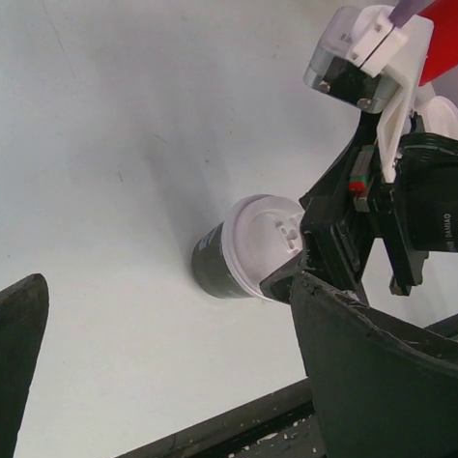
To be in line with the white lid at [260, 227], the fingertips should slide 0.071 meters to the right.
The fingertips would draw level with the white lid at [260, 227] after a forward move of 0.132 meters.
